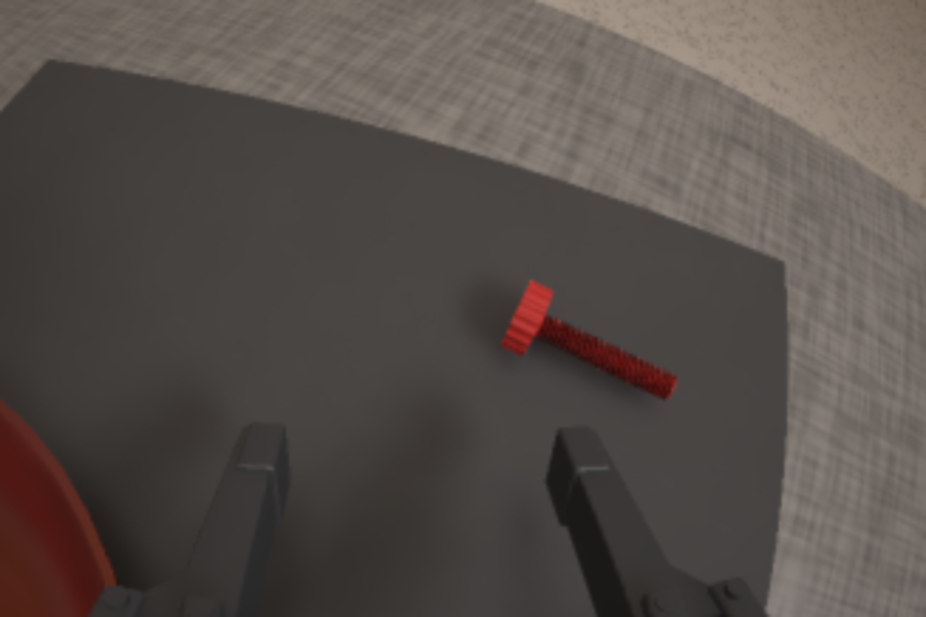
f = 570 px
Project the fingertip-to-bolt vector onto the approach axis: how long is it? 0.048 m or so.
Project the fingertip-to-point at column 692, row 440 vector onto the approach axis: how long is it? 0.034 m or so.
Project the fingertip-to-point at column 341, row 278 vector onto the approach axis: how long is it? 0.083 m or so.
sideways offset the bolt vs gripper 0.054 m right or so.
How far do I shift left or right to line up with the point at column 692, row 440? Roughly 0.098 m right for the point at column 692, row 440.
Say whether I should move up or down, in my camera's view, to point at the point at column 341, row 278. Up, as the camera sees it.
How much do the fingers need to go left or right to get in line with the point at column 341, row 278? 0.025 m left.
